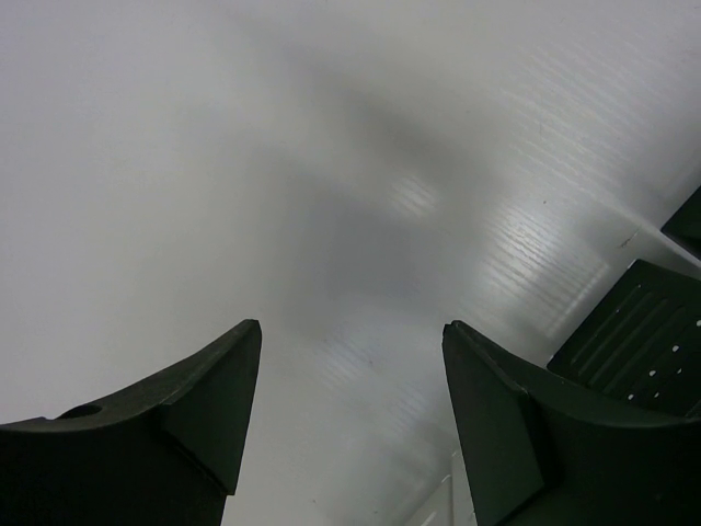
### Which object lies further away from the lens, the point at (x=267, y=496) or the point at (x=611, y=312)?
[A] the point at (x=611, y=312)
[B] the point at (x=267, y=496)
[B] the point at (x=267, y=496)

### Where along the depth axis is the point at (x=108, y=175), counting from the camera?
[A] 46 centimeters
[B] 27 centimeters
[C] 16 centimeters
[B] 27 centimeters

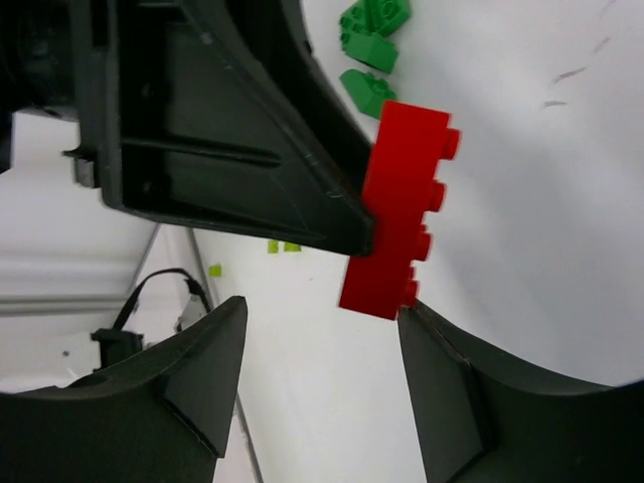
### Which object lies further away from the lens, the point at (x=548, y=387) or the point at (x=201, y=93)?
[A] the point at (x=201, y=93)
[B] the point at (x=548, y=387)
[A] the point at (x=201, y=93)

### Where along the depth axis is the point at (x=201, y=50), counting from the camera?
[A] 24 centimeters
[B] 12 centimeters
[B] 12 centimeters

